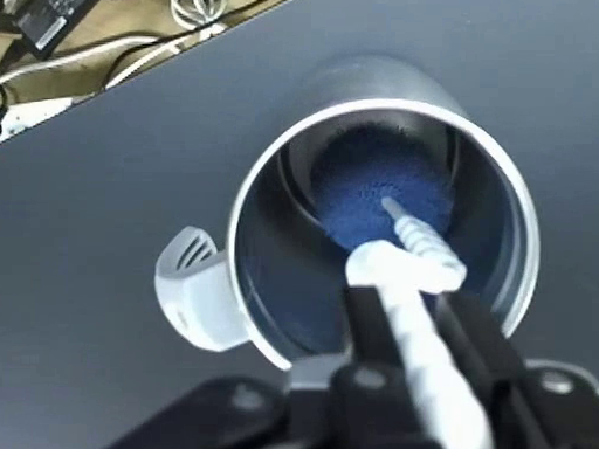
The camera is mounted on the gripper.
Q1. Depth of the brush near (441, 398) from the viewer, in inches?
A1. About 5.2 inches.

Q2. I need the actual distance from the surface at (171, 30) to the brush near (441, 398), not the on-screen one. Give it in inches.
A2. About 43.9 inches.

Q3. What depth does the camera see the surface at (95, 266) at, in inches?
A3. About 18.9 inches.

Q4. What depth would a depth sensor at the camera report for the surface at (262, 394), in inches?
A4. About 4.7 inches.

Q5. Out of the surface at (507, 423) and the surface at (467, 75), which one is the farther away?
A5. The surface at (467, 75).

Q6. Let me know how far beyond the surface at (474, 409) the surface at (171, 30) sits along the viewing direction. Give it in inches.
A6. About 41.6 inches.

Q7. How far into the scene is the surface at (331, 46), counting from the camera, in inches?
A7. About 17.6 inches.

